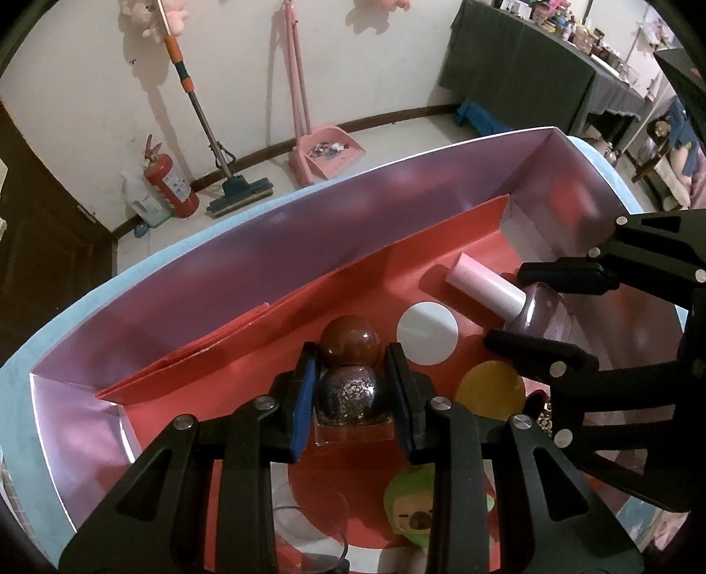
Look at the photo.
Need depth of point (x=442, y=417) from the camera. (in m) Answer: It's 0.070 m away.
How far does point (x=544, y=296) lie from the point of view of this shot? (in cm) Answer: 11.4 cm or so.
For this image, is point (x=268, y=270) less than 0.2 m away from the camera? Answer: yes
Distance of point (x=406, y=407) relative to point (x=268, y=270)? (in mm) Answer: 69 mm or so.
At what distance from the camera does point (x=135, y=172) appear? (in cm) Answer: 78.4 cm, roughly.
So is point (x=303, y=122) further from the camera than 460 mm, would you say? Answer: yes
